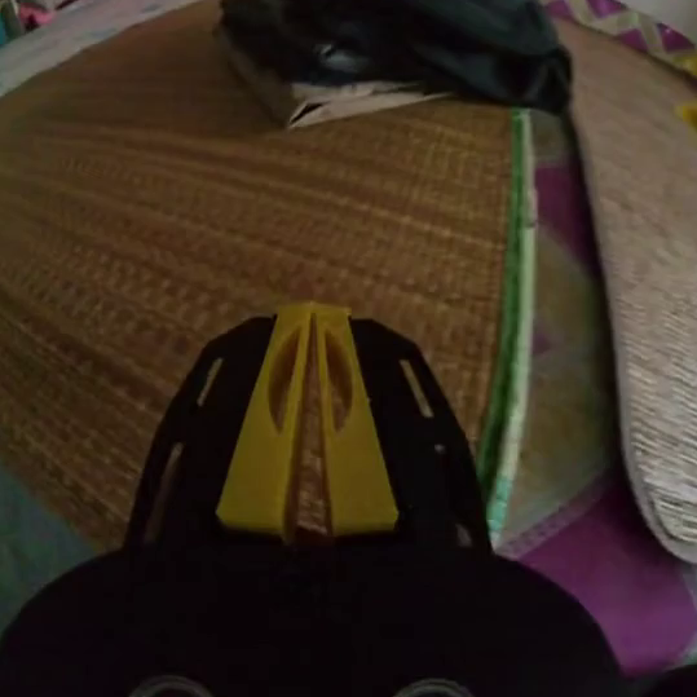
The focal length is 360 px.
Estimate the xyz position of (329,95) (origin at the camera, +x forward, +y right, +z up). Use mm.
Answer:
(322, -16, 261)

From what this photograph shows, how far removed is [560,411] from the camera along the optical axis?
0.24 metres

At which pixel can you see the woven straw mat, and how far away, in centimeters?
[142, 216], 27.1 centimeters

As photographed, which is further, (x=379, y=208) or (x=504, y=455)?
(x=379, y=208)

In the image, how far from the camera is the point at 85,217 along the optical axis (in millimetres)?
267

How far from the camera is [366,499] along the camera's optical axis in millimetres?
68

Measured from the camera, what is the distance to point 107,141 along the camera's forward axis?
0.33 m

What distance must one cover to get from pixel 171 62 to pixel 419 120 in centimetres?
44.8

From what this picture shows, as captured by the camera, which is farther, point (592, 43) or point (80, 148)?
point (592, 43)

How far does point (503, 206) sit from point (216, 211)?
0.26 m

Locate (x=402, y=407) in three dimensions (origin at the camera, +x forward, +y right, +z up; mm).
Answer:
(87, 13, -14)

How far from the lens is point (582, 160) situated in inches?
14.80

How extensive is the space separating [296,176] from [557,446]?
30.2 centimetres

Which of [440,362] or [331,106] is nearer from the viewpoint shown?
[440,362]

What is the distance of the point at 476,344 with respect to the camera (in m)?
0.24

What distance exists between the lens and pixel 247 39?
1.147 feet

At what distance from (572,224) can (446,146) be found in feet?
0.52

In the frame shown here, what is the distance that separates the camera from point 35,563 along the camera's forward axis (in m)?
0.14
